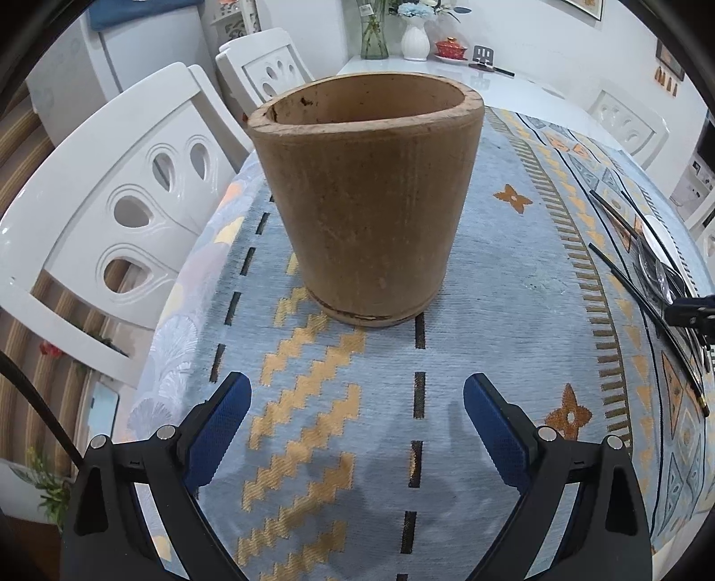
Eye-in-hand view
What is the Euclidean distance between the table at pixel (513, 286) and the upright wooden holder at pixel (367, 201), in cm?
14.7 centimetres
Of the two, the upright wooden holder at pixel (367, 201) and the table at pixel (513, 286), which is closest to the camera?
The upright wooden holder
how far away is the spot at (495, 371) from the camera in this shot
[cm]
14.9 centimetres
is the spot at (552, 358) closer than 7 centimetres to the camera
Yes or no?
No
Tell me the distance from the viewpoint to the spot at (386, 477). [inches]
4.9 inches
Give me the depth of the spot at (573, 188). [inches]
9.5 inches
